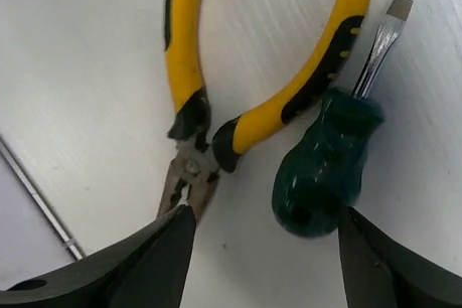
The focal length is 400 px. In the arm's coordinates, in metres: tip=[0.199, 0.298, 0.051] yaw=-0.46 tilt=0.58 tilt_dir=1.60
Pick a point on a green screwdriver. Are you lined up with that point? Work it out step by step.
Green screwdriver: pixel (322, 166)
Where the gripper would land: (273, 204)
Gap right in the image ≈ 0.019 m
Gap up in the image ≈ 0.018 m
Image right, in the arm's axes = (cos(yaw), sin(yaw)) = (cos(-0.46), sin(-0.46)) = (0.896, -0.444)
Image up, in the arm's axes = (-sin(yaw), cos(yaw)) = (0.444, 0.896)
Move = gap right × image right + gap up × image up = 0.019 × (0.896, -0.444) + 0.018 × (0.444, 0.896) = (0.025, 0.008) m
New position = tip + move = (0.199, 0.298) + (0.025, 0.008) = (0.224, 0.306) m
Length of the move = √(0.025² + 0.008²) = 0.026 m
Lined up (within 0.02 m)? 0.026 ≥ 0.02, so no
